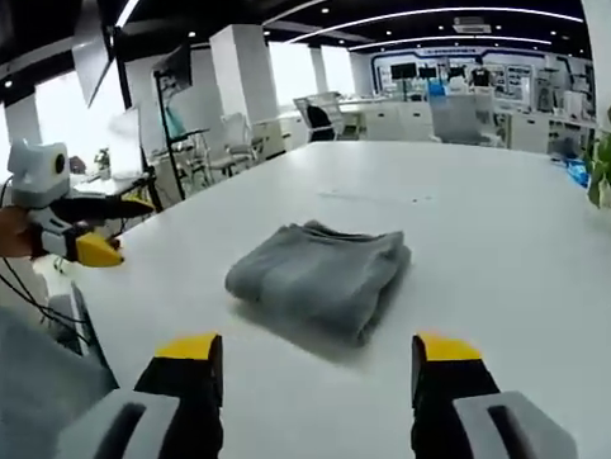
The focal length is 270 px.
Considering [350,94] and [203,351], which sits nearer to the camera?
[203,351]

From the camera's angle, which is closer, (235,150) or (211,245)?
(211,245)

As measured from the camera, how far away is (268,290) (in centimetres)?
30.6

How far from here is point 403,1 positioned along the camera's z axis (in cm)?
341.2

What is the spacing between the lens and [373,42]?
5.438 m

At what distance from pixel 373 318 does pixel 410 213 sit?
27.1 cm

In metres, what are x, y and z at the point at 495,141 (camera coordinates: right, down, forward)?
(1.597, -0.728, 1.759)

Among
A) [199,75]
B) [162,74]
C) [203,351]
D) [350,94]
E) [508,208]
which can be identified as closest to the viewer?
[203,351]

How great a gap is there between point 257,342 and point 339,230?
0.260m

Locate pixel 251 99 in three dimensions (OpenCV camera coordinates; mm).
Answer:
(-924, -2201, 4119)

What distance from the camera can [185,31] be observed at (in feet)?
11.237

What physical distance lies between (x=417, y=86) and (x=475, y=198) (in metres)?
5.889

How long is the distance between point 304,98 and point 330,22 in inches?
141.13

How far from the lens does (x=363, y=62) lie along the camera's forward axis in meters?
5.562

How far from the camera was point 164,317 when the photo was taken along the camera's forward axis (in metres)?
0.340

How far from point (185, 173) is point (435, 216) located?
2437 millimetres

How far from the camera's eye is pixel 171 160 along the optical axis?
1865mm

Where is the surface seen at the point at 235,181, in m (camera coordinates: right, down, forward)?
(-0.244, -0.164, 0.900)

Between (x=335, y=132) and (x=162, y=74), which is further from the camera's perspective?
(x=335, y=132)

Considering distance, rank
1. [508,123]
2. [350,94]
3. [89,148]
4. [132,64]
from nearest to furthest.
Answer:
[508,123]
[89,148]
[132,64]
[350,94]

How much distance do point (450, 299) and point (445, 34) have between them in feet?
23.920

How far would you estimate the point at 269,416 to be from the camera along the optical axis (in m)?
0.201

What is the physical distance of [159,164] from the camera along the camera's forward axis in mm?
2060
